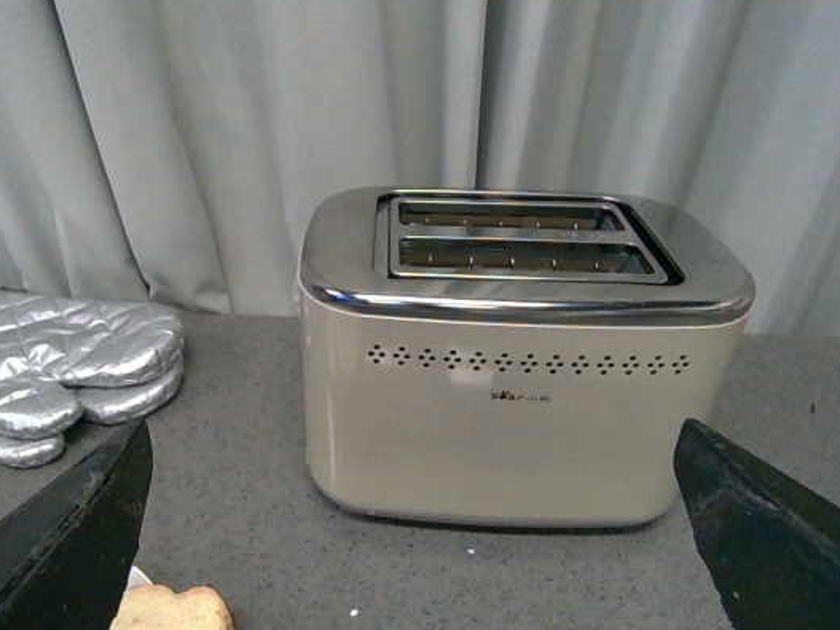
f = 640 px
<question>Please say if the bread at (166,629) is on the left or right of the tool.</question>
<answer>Left</answer>
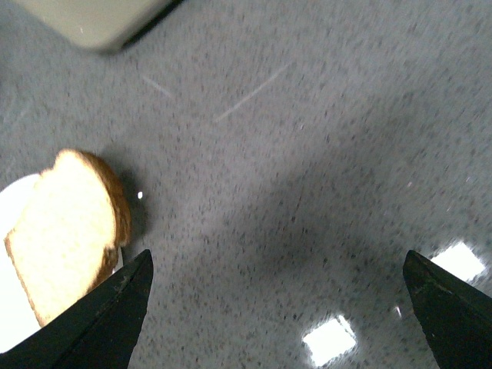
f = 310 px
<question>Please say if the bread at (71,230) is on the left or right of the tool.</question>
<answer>Left</answer>
